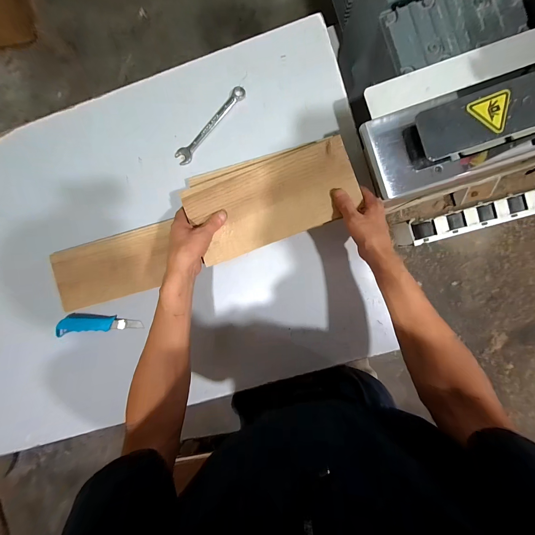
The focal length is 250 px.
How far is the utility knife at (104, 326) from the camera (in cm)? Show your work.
Edges: (55, 332), (142, 322)
Actual size parallel to the image plane: about 19.2 cm
Size in pixels = sqrt((142 - 55)^2 + (332 - 322)^2) = 88 px
Distance from the camera = focal length * actual size / size in pixels = 250 * 19.2 / 88 = 54.5 cm
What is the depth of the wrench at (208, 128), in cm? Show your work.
Edges: (245, 90), (179, 163)
Actual size parallel to the image plane: about 20.3 cm
Size in pixels = sqrt((245 - 179)^2 + (163 - 90)^2) = 98 px
Distance from the camera = focal length * actual size / size in pixels = 250 * 20.3 / 98 = 51.8 cm
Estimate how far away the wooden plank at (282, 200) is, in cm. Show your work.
Edges: (192, 225), (351, 166)
Actual size parallel to the image plane: about 30.2 cm
Size in pixels = sqrt((351 - 192)^2 + (225 - 166)^2) = 170 px
Distance from the camera = focal length * actual size / size in pixels = 250 * 30.2 / 170 = 44.4 cm
